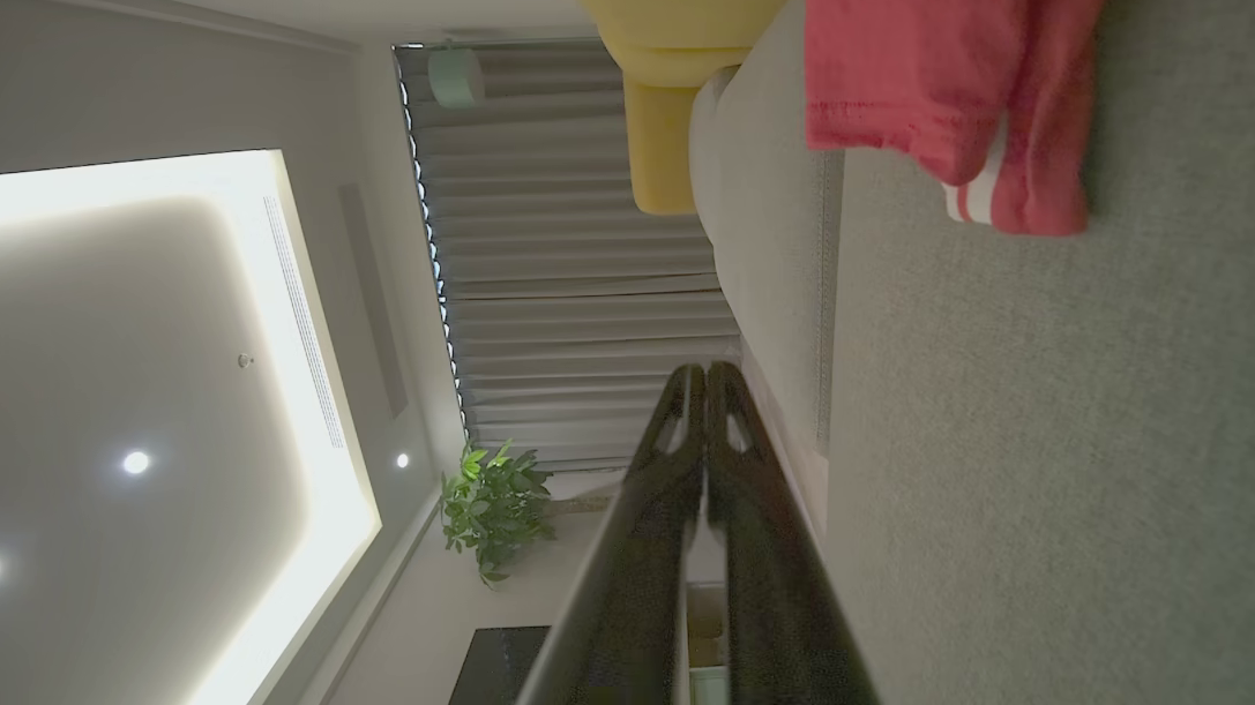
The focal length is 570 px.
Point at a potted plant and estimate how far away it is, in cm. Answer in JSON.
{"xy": [497, 499], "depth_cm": 334.1}
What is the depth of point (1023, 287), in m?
0.171
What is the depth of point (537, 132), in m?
3.500
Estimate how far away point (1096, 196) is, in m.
0.143
